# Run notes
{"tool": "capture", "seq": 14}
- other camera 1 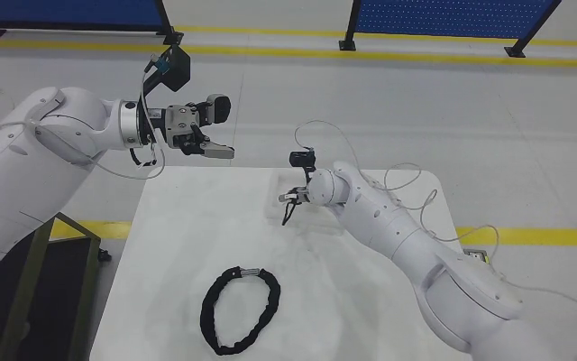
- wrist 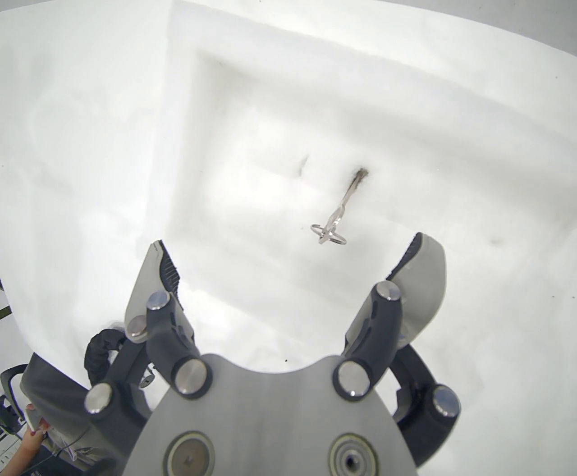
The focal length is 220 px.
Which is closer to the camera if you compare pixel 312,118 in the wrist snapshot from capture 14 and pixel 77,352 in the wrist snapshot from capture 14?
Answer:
pixel 312,118 in the wrist snapshot from capture 14
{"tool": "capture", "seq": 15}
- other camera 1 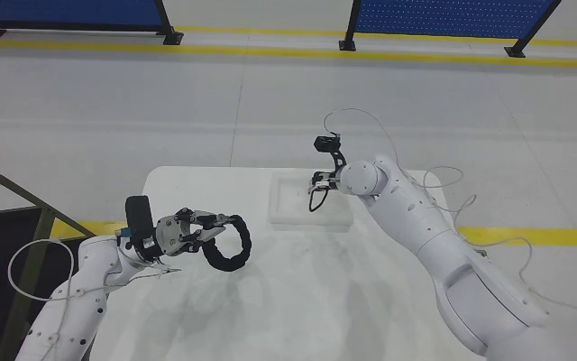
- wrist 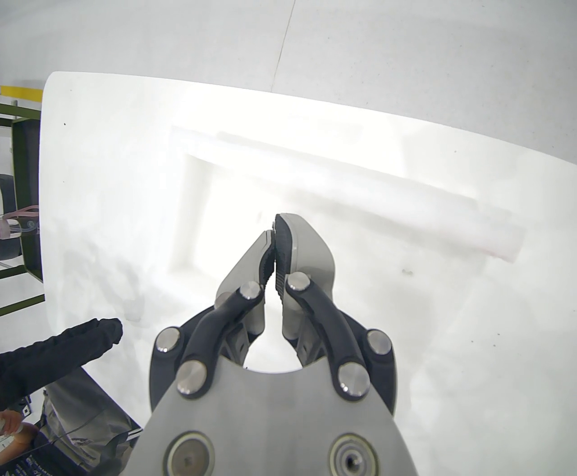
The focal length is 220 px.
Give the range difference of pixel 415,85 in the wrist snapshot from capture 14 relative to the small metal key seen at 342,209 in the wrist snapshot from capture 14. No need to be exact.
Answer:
-4 centimeters
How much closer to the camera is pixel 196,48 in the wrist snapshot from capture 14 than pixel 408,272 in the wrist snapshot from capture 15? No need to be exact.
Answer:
5 centimeters
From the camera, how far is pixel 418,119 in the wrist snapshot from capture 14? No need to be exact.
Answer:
11 centimeters
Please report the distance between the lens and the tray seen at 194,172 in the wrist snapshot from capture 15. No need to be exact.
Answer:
20 centimeters
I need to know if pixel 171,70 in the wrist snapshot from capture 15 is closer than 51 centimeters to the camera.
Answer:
no
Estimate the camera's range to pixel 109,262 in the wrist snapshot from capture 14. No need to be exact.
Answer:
24 centimeters
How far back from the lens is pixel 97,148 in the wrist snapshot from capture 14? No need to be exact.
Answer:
19 centimeters
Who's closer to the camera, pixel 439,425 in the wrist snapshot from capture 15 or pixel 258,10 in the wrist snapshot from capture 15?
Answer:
pixel 439,425 in the wrist snapshot from capture 15
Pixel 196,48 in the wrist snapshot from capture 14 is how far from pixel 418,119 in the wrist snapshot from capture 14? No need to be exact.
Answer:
13 centimeters
